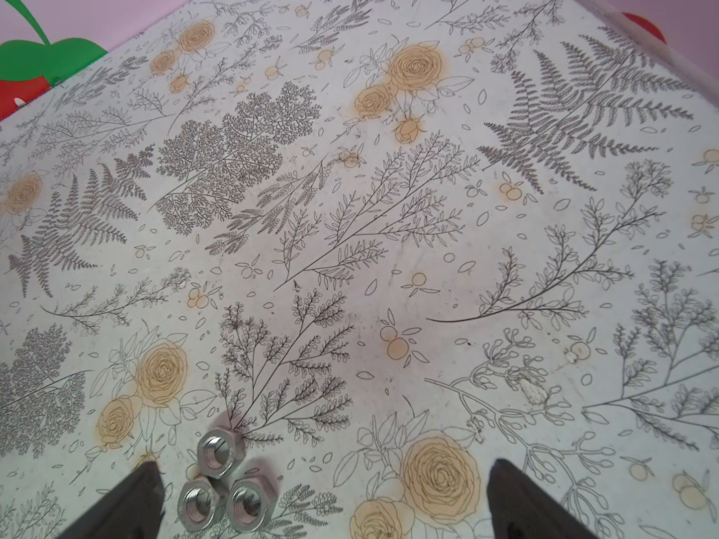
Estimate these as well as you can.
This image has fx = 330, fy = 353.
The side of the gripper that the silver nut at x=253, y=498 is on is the left.
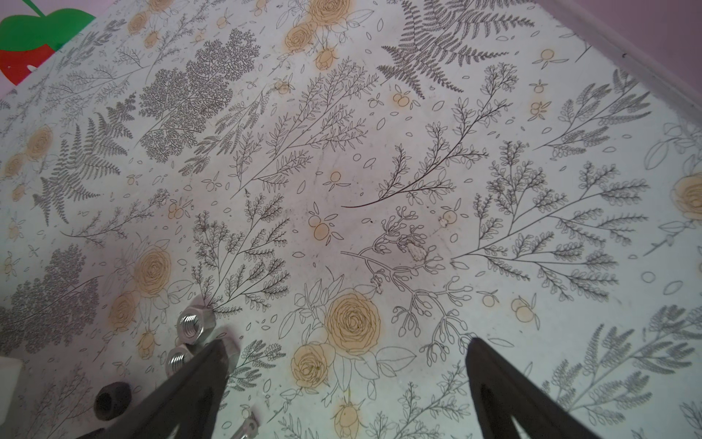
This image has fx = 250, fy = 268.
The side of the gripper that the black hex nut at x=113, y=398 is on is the left.
